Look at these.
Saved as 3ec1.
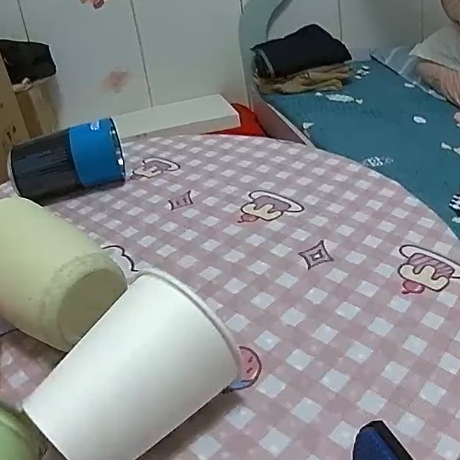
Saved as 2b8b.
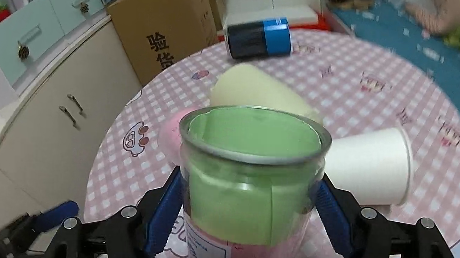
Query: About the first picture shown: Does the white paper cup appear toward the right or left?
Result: Left
